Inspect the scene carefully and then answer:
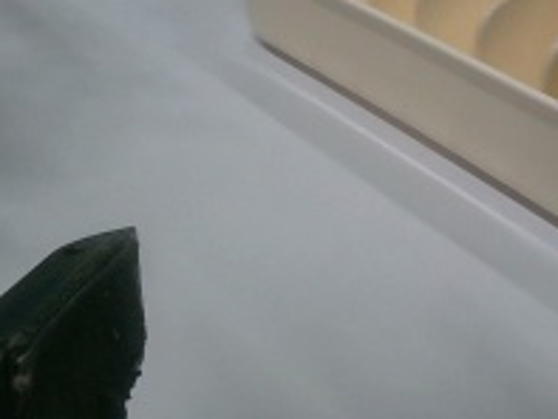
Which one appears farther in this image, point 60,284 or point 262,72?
point 262,72

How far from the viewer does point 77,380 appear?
7.4cm

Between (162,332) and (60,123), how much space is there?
0.119 meters

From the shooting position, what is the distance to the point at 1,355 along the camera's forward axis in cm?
6.3

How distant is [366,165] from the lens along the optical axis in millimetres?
239

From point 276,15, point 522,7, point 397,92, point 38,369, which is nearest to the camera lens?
point 38,369

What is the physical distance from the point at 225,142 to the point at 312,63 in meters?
0.054

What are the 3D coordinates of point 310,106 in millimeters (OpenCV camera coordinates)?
(14, -44, 266)

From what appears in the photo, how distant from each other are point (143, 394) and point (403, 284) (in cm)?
8.7

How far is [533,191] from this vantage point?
8.13 inches

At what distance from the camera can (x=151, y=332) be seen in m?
0.192

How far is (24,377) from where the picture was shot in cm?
6.4

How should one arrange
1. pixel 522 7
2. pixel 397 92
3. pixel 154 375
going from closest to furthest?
pixel 154 375 < pixel 522 7 < pixel 397 92

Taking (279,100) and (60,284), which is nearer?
(60,284)

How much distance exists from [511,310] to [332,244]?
6.3 cm

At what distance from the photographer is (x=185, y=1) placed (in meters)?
0.333

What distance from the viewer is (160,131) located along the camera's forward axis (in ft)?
0.851

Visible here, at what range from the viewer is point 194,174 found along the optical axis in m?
0.241

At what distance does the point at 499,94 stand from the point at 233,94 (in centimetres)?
12.2

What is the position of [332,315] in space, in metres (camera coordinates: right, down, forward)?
(0.017, 0.033, 0.192)

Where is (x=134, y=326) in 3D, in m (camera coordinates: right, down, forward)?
(-0.021, 0.017, 0.089)

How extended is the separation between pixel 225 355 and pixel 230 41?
0.571 ft

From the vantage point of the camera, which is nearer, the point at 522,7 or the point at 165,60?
the point at 522,7
